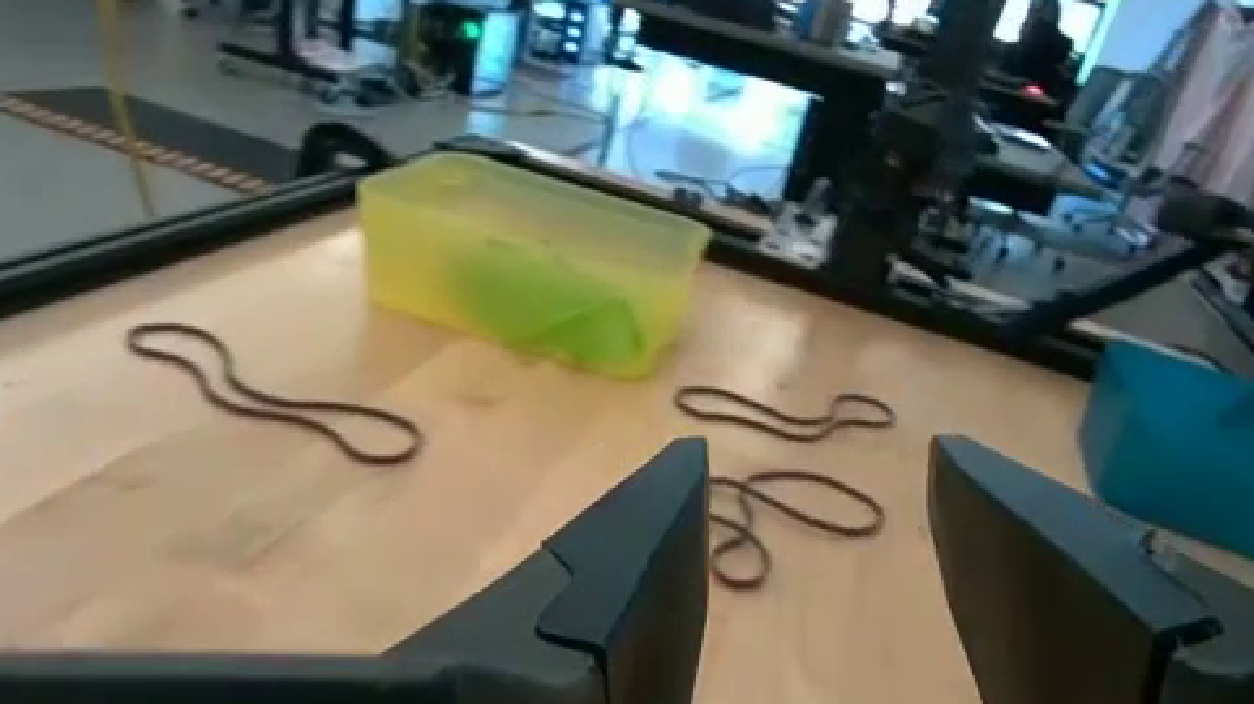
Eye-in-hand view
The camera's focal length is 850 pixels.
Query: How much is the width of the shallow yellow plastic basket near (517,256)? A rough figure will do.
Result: 19 cm
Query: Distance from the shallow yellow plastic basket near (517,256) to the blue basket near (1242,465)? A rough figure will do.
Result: 41 cm
